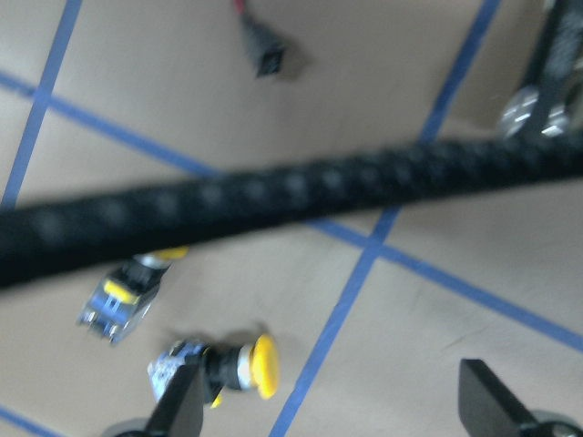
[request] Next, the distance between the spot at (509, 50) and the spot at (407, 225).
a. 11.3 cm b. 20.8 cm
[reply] a. 11.3 cm
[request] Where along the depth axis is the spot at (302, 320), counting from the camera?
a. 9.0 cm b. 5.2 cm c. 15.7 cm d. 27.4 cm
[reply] d. 27.4 cm
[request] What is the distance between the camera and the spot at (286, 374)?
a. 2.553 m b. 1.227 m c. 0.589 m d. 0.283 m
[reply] d. 0.283 m
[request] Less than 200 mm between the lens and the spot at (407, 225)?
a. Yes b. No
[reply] b. No
